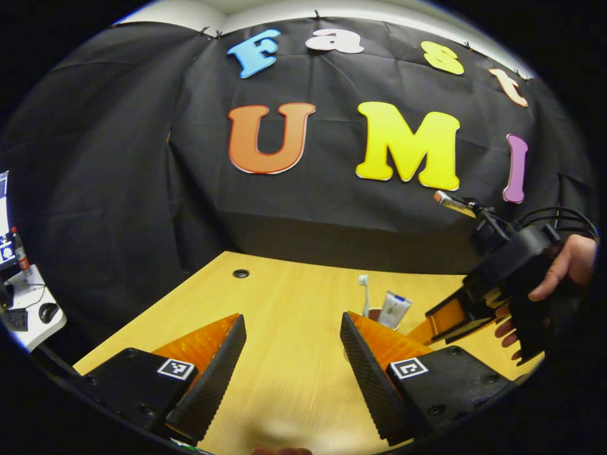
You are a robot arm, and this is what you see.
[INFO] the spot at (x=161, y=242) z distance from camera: 0.65 m
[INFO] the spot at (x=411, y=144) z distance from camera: 0.53 m
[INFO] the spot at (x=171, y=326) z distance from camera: 0.32 m
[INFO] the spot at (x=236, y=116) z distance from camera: 0.58 m
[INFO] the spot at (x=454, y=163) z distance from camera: 0.52 m
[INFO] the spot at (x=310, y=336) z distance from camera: 0.36 m
